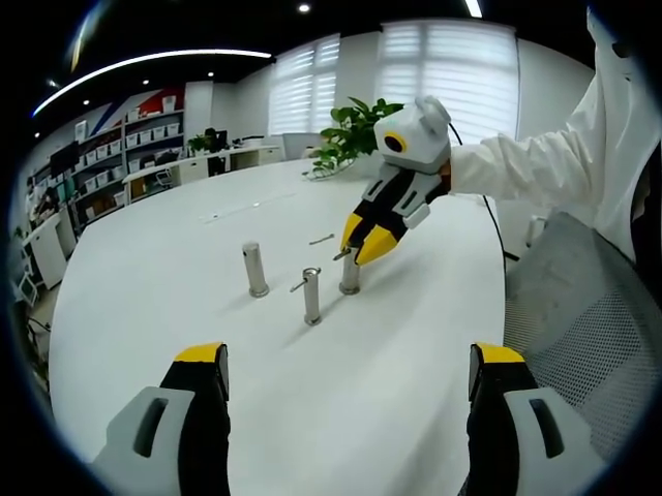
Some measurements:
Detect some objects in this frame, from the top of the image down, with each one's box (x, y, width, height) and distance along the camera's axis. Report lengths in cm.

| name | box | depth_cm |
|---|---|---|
| white window blind | [269, 35, 70, 99] | 284.9 |
| green potted plant | [304, 97, 99, 82] | 78.3 |
| silver metal cylinder | [242, 242, 27, 56] | 24.3 |
| silver metal cylinder | [339, 248, 21, 48] | 26.0 |
| silver metal cylinder | [303, 268, 19, 58] | 21.6 |

